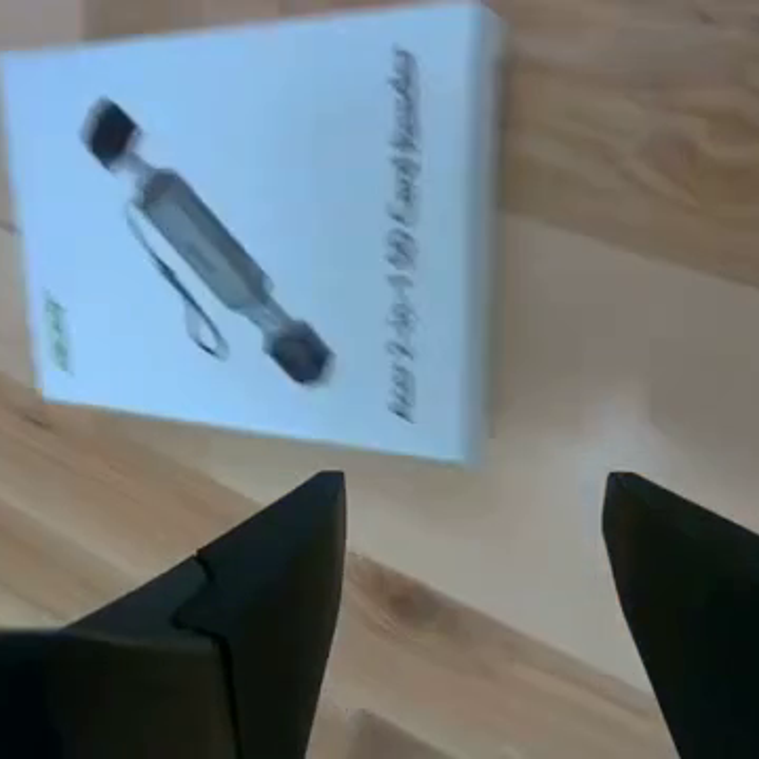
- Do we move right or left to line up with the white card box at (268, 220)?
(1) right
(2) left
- 2
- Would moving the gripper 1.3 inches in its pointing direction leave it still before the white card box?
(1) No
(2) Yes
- 2
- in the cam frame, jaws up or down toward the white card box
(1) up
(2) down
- 1
